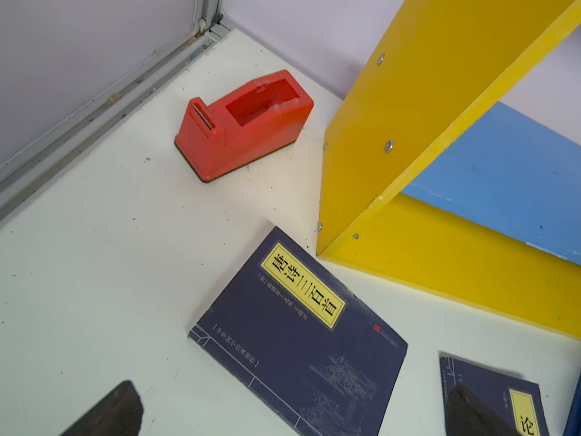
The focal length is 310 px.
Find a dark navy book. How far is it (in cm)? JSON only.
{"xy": [285, 328], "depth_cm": 30.5}
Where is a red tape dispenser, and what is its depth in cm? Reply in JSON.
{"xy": [251, 123], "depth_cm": 34.2}
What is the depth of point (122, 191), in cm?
31.8
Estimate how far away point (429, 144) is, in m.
0.217
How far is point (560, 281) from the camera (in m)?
0.507
